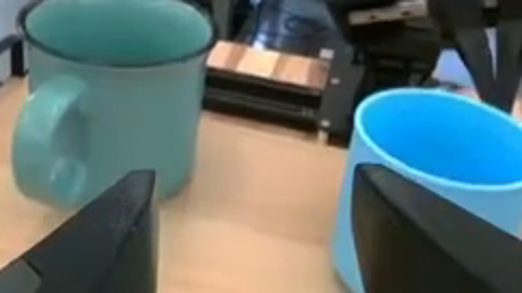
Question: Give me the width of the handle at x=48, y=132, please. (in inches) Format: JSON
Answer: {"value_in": 1.3}

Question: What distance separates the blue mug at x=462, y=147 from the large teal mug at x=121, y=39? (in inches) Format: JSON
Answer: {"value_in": 7.8}

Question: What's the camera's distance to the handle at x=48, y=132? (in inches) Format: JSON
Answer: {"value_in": 13.5}

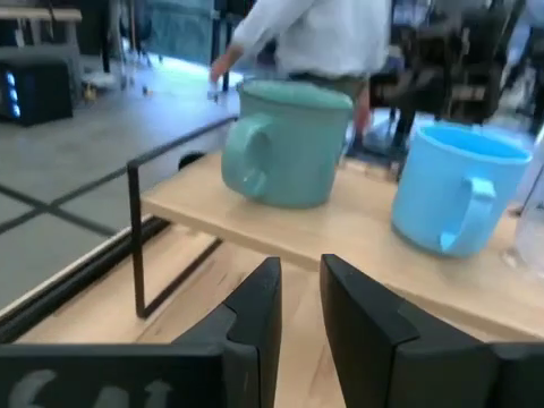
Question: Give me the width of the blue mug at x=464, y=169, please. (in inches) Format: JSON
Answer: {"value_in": 3.0}

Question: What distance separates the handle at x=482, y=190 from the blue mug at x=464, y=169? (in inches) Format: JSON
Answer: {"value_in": 0.9}

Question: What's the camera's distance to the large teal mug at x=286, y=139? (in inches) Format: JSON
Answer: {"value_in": 12.0}

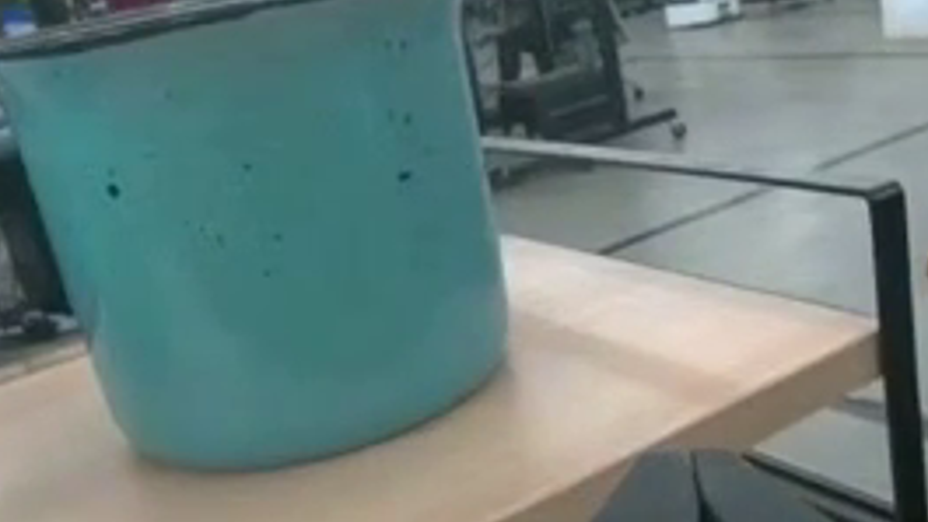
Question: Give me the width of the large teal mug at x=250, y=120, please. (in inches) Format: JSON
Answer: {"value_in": 3.6}

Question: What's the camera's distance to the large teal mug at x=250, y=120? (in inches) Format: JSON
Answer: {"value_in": 8.5}

